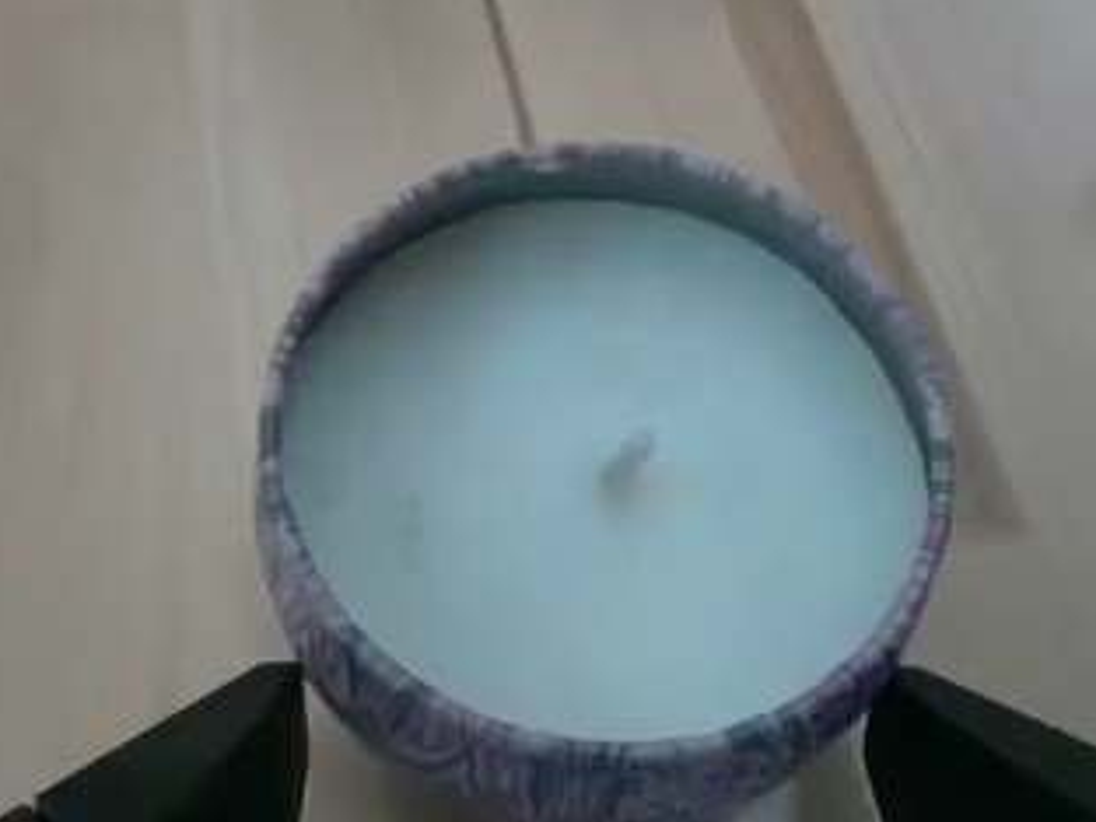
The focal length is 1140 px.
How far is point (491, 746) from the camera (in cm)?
8.7
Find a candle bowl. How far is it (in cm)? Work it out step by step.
Location: (639, 781)
Endpoints: (283, 327), (906, 638)
Apparent size = sqrt((906 - 283)**2 + (638 - 327)**2) = 696 px
Physical size ~ 5.8 cm
Depth = focal length * physical size / apparent size = 1140 * 5.8 / 696 = 9.5 cm
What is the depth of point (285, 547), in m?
0.091
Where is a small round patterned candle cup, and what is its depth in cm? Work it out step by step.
Location: (607, 480)
Endpoints: (283, 327), (906, 638)
Apparent size = sqrt((906 - 283)**2 + (638 - 327)**2) = 696 px
Physical size ~ 5.8 cm
Depth = focal length * physical size / apparent size = 1140 * 5.8 / 696 = 9.5 cm
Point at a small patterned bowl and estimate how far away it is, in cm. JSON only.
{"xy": [569, 785], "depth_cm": 8.8}
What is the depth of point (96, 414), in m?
0.135
